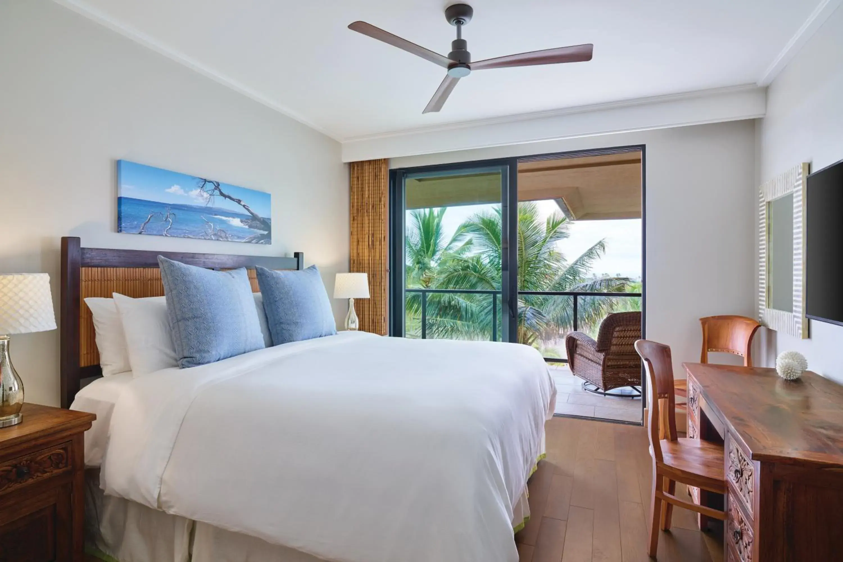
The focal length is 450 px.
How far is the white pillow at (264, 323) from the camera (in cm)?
286.5
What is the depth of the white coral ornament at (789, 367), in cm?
215.0
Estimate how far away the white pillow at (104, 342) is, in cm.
223.0
